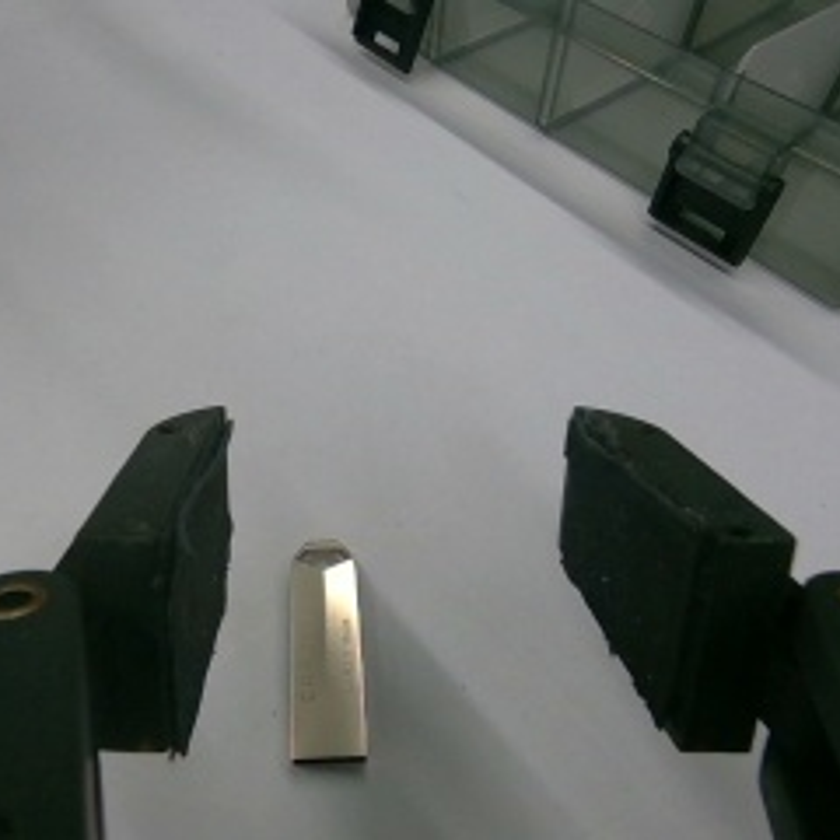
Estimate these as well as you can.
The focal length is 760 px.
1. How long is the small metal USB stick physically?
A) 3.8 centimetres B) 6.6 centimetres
A
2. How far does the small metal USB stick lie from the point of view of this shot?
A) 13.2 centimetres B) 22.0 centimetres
A
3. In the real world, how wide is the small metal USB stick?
1.2 centimetres.
